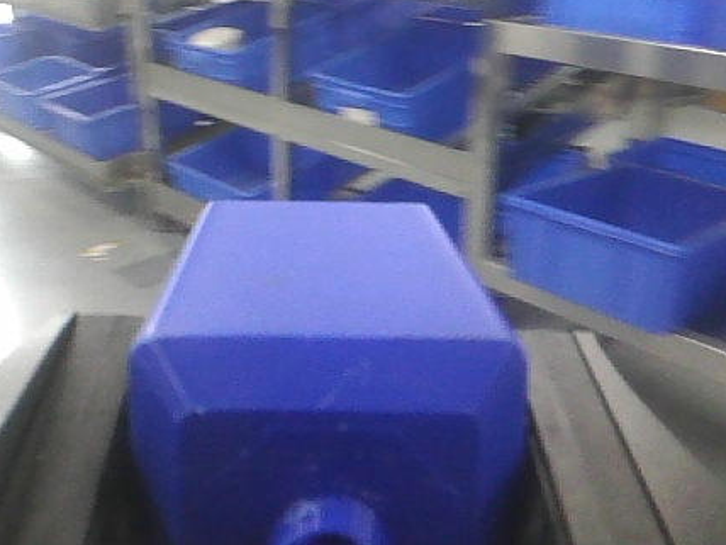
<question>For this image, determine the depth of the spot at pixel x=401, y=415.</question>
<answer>84 millimetres</answer>
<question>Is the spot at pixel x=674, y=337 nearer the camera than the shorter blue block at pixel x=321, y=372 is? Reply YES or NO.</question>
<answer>NO</answer>
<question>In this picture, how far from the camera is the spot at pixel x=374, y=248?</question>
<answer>110 millimetres</answer>
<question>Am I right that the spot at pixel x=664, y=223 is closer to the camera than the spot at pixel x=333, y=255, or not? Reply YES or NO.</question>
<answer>NO</answer>
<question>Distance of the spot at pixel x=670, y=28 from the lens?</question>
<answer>1505 millimetres</answer>
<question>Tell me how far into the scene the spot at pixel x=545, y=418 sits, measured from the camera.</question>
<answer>95 millimetres</answer>
